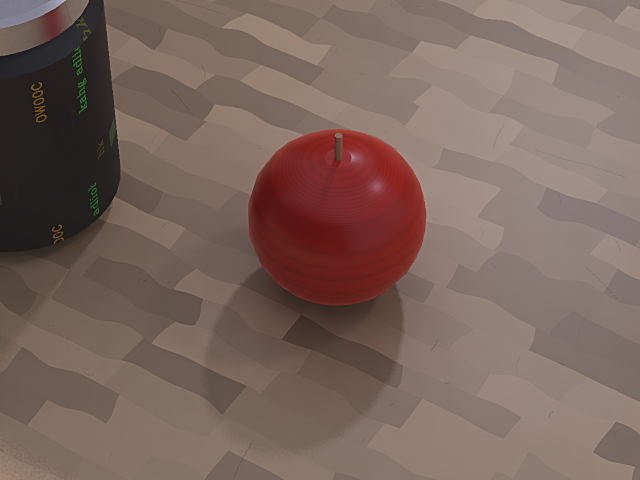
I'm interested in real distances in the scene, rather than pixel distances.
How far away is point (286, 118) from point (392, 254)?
114 mm

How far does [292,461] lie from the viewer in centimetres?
57.1

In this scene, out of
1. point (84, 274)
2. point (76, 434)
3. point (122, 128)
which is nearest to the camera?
point (76, 434)

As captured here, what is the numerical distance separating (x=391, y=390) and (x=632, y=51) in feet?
0.657

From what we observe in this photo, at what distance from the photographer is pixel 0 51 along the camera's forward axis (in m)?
0.563

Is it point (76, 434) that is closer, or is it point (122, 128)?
point (76, 434)

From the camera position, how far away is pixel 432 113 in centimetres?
68.5

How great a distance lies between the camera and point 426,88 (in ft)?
2.278

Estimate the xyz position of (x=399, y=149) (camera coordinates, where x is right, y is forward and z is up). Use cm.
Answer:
(3.0, 67.1, 3.4)

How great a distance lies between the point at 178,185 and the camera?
65.7 centimetres

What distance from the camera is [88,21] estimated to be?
58.4 cm

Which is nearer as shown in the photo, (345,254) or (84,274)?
(345,254)

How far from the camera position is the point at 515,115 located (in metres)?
0.684

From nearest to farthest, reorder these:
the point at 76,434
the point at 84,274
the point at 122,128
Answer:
1. the point at 76,434
2. the point at 84,274
3. the point at 122,128

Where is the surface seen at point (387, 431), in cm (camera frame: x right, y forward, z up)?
(2.2, 58.0, -6.2)

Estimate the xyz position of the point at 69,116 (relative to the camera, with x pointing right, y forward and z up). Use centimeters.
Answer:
(-8.3, 59.3, 4.1)

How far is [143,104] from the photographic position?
0.687m

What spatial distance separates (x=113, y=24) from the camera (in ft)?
2.360

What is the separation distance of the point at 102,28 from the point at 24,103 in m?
0.039

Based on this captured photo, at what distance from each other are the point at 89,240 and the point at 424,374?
0.434 ft

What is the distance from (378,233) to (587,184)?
0.113 metres

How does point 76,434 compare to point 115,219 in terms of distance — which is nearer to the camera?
point 76,434

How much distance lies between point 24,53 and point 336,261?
12.1cm
